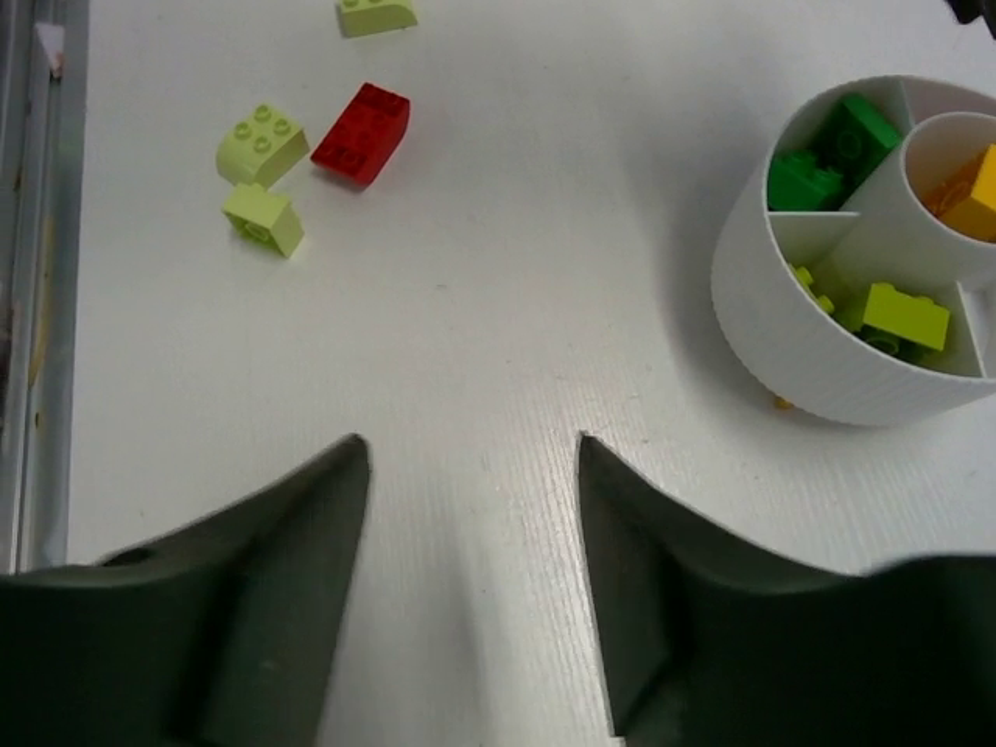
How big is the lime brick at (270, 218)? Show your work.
Physical size ≈ 4.2 cm
Opposite edges: (229, 199), (303, 234)
Apparent size = √((303 − 229)² + (234 − 199)²) = 82 px
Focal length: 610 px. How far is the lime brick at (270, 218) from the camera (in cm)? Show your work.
Depth = focal length × physical size / apparent size = 610 × 4.2 / 82 = 31.2 cm
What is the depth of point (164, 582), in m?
0.061
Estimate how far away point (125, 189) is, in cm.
36.3
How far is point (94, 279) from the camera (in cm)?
34.4
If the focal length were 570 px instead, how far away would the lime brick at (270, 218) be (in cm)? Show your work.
Depth = focal length × physical size / apparent size = 570 × 4.2 / 82 = 29.2 cm
